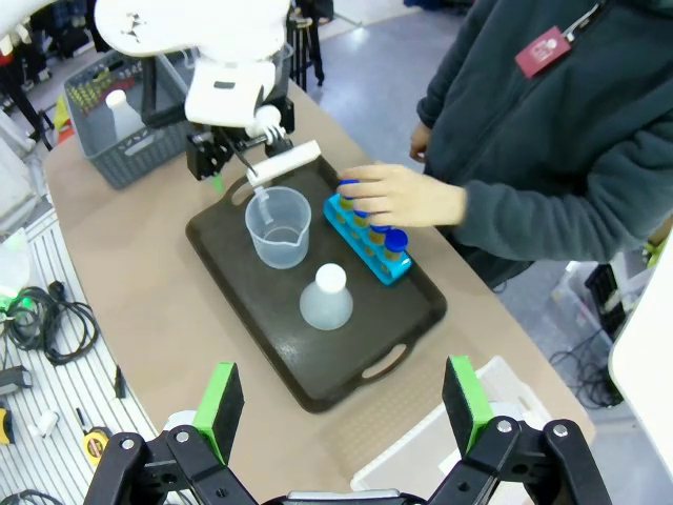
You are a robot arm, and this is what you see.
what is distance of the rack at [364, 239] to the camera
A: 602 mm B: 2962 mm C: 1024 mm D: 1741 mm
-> A: 602 mm
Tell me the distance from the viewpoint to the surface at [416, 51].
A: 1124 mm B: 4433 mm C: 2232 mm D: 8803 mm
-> C: 2232 mm
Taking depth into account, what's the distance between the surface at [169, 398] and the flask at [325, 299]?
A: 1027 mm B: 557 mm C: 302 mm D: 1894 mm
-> C: 302 mm
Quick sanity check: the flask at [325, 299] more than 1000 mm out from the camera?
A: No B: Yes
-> A: No
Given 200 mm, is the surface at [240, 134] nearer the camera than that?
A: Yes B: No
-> B: No
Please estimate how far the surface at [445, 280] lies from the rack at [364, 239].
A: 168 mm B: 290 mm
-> A: 168 mm
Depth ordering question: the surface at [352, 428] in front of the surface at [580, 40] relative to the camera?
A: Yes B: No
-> B: No
